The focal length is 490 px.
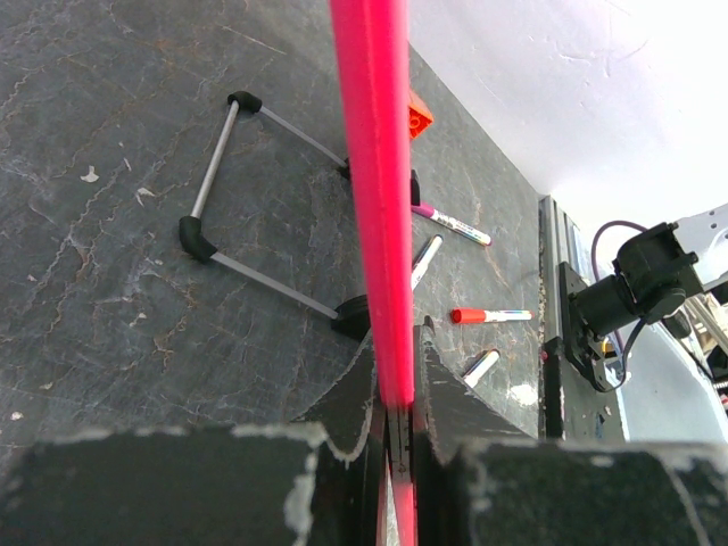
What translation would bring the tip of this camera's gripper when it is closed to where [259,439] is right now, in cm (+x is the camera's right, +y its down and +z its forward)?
(-1.9, -0.7, -11.3)

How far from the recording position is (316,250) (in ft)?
1.080

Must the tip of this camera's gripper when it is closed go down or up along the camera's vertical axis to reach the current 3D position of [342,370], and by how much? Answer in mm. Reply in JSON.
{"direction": "down", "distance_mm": 38}

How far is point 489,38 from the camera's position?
72.0 centimetres

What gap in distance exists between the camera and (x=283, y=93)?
40.3cm

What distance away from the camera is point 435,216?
1.521ft

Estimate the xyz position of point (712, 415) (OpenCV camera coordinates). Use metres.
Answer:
(0.649, 0.267, 0.854)

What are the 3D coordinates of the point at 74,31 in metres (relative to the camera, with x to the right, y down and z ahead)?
(-0.160, -0.134, 0.287)

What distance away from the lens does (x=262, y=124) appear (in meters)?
0.361

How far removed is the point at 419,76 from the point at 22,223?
0.571 m

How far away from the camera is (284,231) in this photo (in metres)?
0.318

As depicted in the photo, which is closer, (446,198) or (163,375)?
(163,375)

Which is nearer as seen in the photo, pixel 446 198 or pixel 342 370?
pixel 342 370

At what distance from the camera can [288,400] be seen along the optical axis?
253mm

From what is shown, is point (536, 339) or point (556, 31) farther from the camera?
point (556, 31)

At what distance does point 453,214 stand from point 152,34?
310 millimetres

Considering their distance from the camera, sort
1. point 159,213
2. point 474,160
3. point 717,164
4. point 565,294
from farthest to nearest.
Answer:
point 717,164 → point 474,160 → point 565,294 → point 159,213

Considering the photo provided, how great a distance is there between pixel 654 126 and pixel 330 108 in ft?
1.849

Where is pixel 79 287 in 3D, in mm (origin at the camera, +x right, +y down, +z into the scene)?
(-118, 6, 215)

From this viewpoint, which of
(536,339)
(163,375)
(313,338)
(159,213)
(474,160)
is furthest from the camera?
(474,160)

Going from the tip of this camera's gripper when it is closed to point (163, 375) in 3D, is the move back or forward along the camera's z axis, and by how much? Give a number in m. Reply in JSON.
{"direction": "forward", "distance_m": 0.069}

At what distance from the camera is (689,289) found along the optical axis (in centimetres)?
49.5

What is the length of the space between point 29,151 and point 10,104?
27mm

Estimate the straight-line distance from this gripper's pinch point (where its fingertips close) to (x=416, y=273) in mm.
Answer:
248

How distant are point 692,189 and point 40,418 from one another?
35.36 inches

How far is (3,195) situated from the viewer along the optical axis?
0.215 metres

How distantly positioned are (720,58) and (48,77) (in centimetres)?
79.4
